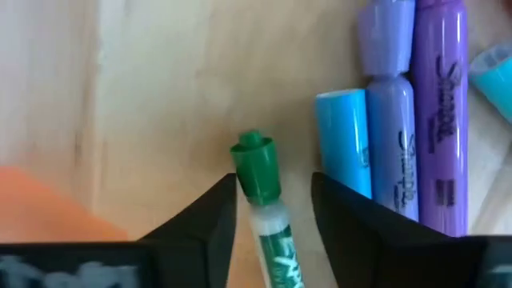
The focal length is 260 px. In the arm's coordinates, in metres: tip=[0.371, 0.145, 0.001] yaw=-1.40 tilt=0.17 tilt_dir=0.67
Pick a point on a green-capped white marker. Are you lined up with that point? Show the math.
Green-capped white marker: pixel (253, 153)
Going straight down, the gripper lands at: (279, 186)
Offset right in the image ≈ -0.010 m
Offset up in the image ≈ 0.017 m
Image right, in the arm's axes = (cos(yaw), sin(yaw)) = (cos(-1.40), sin(-1.40)) = (0.170, -0.985)
Image up, in the arm's axes = (-sin(yaw), cos(yaw)) = (0.985, 0.170)
Move = offset right × image right + offset up × image up = -0.010 × (0.170, -0.985) + 0.017 × (0.985, 0.170) = (0.015, 0.013) m
New position = tip + move = (0.371, 0.145) + (0.015, 0.013) = (0.386, 0.158) m
Distance to move = √(0.015² + 0.013²) = 0.01985 m
Lined up (within 0.02 m)? 0.01985 < 0.02, so yes
